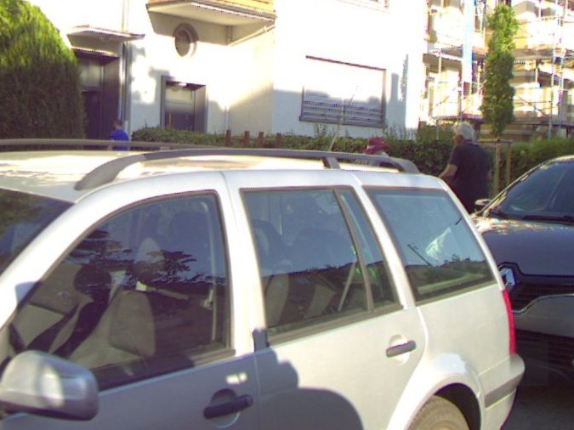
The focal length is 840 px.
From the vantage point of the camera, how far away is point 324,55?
20.9 metres

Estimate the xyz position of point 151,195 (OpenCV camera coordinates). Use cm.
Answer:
(-39, -5, 239)

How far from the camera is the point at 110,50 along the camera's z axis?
56.1ft

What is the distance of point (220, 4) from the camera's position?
1781cm

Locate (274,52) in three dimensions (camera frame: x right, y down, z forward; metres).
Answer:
(-0.34, -3.56, 19.39)

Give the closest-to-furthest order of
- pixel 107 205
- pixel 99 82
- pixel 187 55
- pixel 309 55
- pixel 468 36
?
pixel 107 205, pixel 99 82, pixel 187 55, pixel 309 55, pixel 468 36

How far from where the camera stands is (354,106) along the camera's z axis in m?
22.0

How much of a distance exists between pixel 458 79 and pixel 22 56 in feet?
63.9

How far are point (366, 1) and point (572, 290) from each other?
57.1 ft

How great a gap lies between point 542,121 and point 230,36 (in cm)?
1455

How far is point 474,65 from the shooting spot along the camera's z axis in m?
26.8

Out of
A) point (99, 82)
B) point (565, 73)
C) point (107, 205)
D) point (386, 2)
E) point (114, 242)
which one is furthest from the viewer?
point (565, 73)

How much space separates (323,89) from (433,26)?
25.7 ft

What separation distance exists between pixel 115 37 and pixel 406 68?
30.4ft

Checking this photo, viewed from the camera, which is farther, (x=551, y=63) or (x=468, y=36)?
(x=551, y=63)

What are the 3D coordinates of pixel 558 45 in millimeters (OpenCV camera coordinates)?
(8005, -5012, 27683)

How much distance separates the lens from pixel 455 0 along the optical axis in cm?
2853

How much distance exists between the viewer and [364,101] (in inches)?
883

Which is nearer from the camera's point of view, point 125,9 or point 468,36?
point 125,9

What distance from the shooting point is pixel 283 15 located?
19.5 metres

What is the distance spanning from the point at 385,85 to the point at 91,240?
804 inches

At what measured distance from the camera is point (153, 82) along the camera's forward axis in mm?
18292

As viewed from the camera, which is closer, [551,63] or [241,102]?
[241,102]
